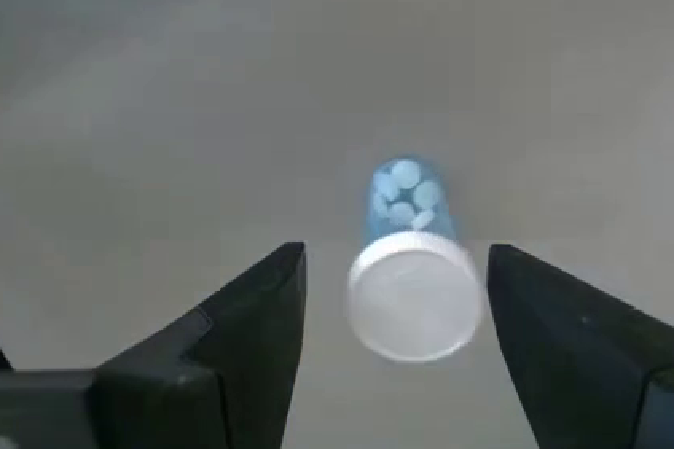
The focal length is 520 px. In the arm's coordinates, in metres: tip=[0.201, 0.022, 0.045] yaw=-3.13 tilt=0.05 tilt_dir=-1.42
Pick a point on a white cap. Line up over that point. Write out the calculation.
White cap: at (415, 298)
Spot straight below the gripper: (399, 264)
Error right in the image ≈ 0.001 m
Error up in the image ≈ 0.001 m
Image right, in the arm's axes = (cos(yaw), sin(yaw)) = (cos(-3.13), sin(-3.13)) = (-1.000, -0.012)
Image up, in the arm's axes = (-sin(yaw), cos(yaw)) = (0.012, -1.000)
Move = error right × image right + error up × image up = 0.001 × (-1.000, -0.012) + 0.001 × (0.012, -1.000) = (-0.001, -0.001) m
Goal = tip + move = (0.201, 0.022) + (-0.001, -0.001) = (0.200, 0.021) m
Distance to move = √((-0.001)² + (-0.001)²) = 0.001 m
Lined up before moving (within 0.02 m)? 0.001 < 0.02, so yes
